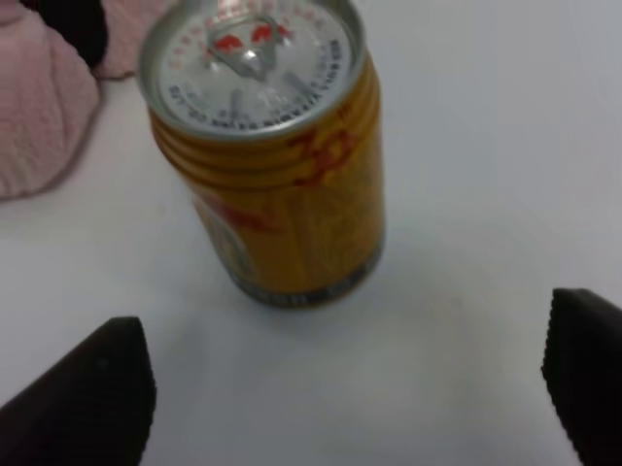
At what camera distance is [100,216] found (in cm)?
23.6

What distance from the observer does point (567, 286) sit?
0.659ft

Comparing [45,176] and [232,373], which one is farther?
[45,176]

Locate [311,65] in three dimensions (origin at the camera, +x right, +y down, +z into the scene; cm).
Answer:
(0.0, -4.1, 14.7)

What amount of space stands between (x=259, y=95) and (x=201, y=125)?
0.63 inches

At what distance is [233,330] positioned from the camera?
0.20 meters

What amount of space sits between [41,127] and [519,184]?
17.6cm

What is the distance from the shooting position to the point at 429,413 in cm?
18.4

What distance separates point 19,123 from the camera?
0.679 ft

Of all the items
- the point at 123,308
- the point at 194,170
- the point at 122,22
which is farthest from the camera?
the point at 122,22

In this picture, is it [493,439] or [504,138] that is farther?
[504,138]

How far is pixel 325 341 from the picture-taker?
200 millimetres

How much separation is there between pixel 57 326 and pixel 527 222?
6.78 inches

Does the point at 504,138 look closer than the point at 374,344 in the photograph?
No

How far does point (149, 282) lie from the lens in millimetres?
218

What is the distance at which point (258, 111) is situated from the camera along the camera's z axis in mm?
141

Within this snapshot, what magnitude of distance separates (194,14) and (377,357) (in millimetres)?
118

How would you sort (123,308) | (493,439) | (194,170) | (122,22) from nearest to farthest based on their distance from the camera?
(194,170) → (493,439) → (123,308) → (122,22)

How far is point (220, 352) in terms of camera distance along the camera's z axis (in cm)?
20.2

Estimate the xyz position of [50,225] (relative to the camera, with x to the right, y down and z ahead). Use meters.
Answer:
(-0.104, -0.003, 0.235)

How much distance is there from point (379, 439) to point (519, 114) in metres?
0.14

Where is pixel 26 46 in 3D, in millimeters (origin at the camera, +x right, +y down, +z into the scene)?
(-100, -65, 208)

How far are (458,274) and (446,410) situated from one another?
4.8 cm
